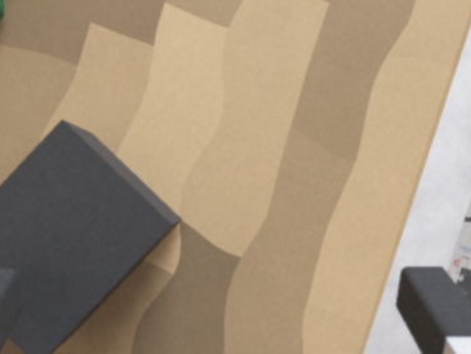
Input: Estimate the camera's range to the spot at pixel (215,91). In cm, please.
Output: Approximately 15.5 centimetres
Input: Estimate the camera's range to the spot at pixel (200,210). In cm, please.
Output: Approximately 15.4 centimetres
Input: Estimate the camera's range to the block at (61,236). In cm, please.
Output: Approximately 12.6 centimetres
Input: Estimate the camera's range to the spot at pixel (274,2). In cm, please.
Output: Approximately 15.6 centimetres
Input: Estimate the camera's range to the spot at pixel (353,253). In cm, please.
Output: Approximately 15.4 centimetres
